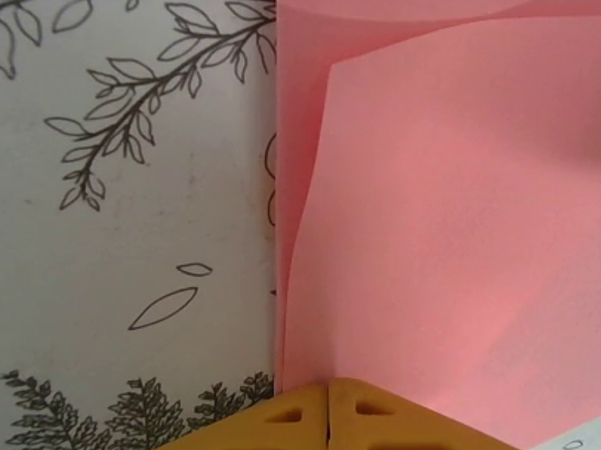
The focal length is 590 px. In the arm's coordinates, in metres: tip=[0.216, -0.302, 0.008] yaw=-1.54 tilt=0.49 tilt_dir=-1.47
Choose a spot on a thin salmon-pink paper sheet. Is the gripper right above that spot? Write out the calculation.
Thin salmon-pink paper sheet: pixel (518, 17)
Going straight down, the gripper lands at: (324, 406)
Offset right in the picture ≈ 0.030 m
Offset up in the picture ≈ 0.059 m
Picture right, in the arm's axes = (cos(yaw), sin(yaw)) = (cos(-1.54), sin(-1.54)) = (0.031, -1.000)
Picture up, in the arm's axes = (-sin(yaw), cos(yaw)) = (1.000, 0.031)
Move = offset right · picture right + offset up · picture up = 0.030 · (0.031, -1.000) + 0.059 · (1.000, 0.031) = (0.060, -0.028) m
Target = tip + move = (0.216, -0.302) + (0.060, -0.028) = (0.276, -0.330) m
Distance to move = √(0.060² + (-0.028)²) = 0.066 m
Lined up (within 0.02 m)? 0.066 ≥ 0.02, so no
